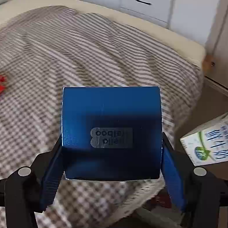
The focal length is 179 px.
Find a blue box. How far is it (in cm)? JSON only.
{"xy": [111, 133], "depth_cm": 10.2}
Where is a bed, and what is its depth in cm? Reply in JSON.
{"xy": [67, 59], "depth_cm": 50.4}
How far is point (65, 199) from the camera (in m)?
0.239
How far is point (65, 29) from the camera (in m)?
0.667
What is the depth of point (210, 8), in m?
0.881
